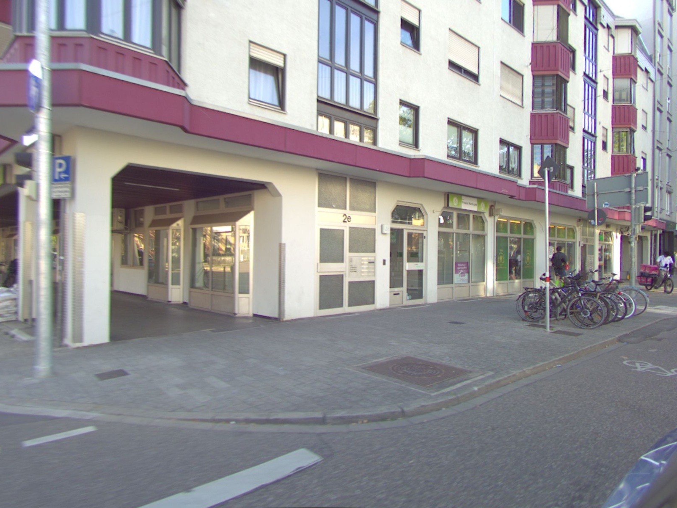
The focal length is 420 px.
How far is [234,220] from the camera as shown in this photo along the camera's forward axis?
9.81 m

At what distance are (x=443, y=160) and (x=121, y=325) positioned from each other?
849 cm

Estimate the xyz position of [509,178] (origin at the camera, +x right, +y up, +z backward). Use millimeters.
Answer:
(5409, 2296, -13629)

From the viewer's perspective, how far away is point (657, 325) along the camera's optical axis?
31.9ft

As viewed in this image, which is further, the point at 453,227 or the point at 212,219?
the point at 453,227

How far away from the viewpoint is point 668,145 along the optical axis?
33.7 meters

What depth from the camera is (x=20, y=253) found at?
876 centimetres

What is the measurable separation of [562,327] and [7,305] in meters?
11.8

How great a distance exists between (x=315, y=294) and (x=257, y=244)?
1.75 metres

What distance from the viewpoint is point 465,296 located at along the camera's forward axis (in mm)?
14340

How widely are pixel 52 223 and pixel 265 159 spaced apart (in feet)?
15.0

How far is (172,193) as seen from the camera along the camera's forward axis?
10.8 m

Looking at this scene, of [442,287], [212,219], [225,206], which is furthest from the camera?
[442,287]

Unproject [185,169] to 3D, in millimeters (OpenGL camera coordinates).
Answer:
(-2930, 1546, -7878)

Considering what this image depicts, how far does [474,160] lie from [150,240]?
1102cm

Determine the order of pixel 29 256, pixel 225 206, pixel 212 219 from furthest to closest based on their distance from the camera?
1. pixel 225 206
2. pixel 212 219
3. pixel 29 256

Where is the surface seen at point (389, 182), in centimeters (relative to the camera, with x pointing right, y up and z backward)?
(137, 189, -1157)

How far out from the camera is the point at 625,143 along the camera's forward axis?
26661 millimetres

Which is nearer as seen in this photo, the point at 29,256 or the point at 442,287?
the point at 29,256

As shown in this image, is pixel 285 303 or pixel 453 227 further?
pixel 453 227

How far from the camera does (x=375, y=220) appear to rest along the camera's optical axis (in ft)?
36.6

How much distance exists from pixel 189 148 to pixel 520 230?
13.8m

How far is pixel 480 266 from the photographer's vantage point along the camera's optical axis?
15610mm
